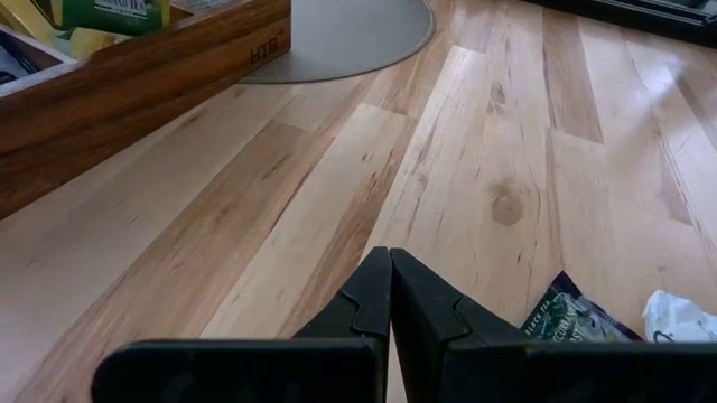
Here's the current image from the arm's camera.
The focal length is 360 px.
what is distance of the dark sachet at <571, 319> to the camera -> about 15.8 cm
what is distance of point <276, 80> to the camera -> about 26.4 cm
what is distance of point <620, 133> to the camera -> about 27.6 cm
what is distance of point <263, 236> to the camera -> about 17.2 cm
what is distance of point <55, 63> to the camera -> about 16.5 cm
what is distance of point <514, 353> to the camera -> about 4.0 cm
